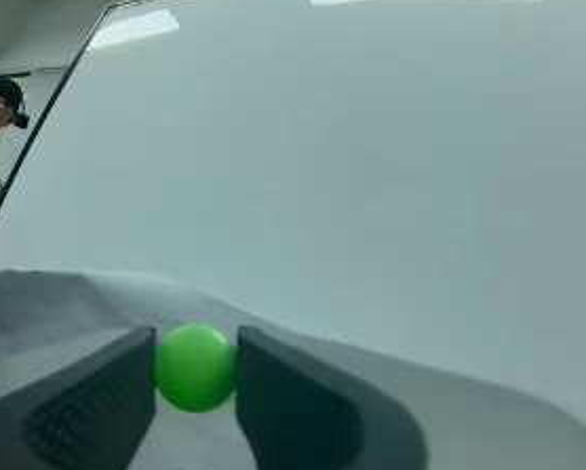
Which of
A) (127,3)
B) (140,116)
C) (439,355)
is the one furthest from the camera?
(127,3)

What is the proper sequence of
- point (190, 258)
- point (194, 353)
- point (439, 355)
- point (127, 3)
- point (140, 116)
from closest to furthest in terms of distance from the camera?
point (194, 353) → point (439, 355) → point (190, 258) → point (140, 116) → point (127, 3)

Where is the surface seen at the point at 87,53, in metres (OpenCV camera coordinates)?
(-0.334, -0.303, 0.400)

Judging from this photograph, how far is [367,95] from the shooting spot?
0.272 metres

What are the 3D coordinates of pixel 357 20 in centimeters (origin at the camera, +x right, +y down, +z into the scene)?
(8.0, -21.9, 29.7)

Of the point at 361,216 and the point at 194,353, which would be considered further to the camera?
the point at 361,216

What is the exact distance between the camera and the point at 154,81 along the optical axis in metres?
0.339

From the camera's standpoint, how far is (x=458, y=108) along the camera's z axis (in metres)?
0.251

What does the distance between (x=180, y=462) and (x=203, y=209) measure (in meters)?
0.206

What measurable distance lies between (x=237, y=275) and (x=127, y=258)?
4.47 inches

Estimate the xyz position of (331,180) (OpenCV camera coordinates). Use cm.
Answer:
(3.2, -4.3, 25.8)

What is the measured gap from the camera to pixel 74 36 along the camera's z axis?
73.58 inches

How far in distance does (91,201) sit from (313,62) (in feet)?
0.934

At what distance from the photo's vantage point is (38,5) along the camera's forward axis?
211.2 cm

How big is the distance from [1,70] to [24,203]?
3434 mm

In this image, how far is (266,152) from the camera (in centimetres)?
27.7

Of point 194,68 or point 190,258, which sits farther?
point 194,68

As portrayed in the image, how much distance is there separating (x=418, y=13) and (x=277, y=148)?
208 millimetres

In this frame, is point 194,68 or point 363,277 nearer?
point 363,277

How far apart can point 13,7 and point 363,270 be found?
13.621 ft

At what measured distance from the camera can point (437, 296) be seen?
0.727 ft

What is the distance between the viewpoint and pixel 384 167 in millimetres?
252

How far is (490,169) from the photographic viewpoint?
0.771 feet
